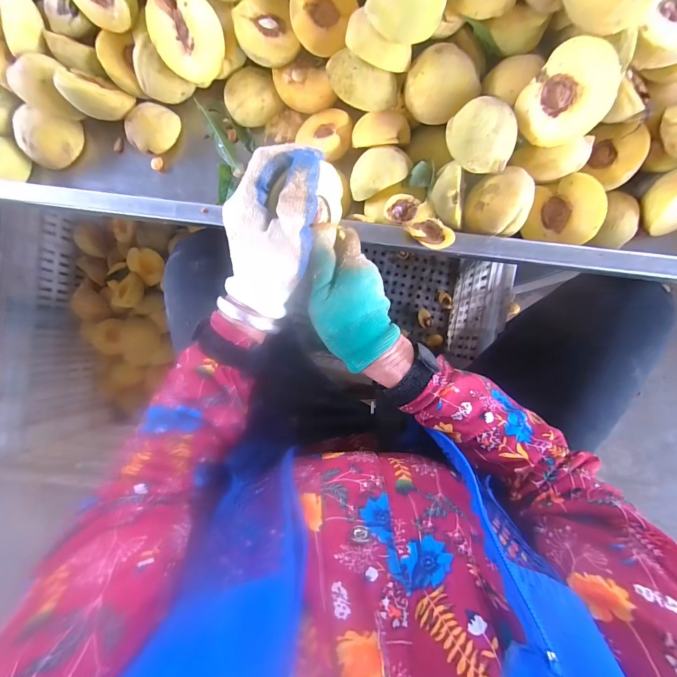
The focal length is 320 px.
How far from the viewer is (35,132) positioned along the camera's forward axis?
1.154 feet

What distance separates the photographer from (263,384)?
1.117 feet

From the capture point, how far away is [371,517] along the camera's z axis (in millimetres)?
226

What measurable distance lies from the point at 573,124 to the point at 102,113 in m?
0.468

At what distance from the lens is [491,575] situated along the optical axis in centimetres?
18.1

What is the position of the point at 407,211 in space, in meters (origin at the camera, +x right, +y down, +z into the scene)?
(0.069, -0.127, 0.320)

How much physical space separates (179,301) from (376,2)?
32.9 cm

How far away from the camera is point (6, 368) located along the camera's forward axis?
1.740ft

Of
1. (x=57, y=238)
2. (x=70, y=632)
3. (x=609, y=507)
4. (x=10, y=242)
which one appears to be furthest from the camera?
(x=57, y=238)

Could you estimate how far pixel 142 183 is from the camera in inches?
15.10

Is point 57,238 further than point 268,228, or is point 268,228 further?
point 57,238

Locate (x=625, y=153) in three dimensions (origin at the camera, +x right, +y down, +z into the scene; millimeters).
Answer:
(283, -183, 316)

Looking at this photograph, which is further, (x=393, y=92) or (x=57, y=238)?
(x=57, y=238)

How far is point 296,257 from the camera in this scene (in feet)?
0.768

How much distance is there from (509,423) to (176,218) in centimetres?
36.7

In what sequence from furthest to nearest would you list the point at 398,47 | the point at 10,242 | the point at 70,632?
the point at 10,242
the point at 398,47
the point at 70,632

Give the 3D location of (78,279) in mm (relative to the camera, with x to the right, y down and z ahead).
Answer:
(-515, -117, 633)

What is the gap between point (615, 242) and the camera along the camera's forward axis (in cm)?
33.7

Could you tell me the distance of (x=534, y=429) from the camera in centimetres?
27.3

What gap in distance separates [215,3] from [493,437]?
0.495 m

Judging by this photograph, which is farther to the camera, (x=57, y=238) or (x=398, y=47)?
(x=57, y=238)

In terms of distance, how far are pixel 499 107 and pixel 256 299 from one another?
263mm

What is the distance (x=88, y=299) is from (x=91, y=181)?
11.96 inches
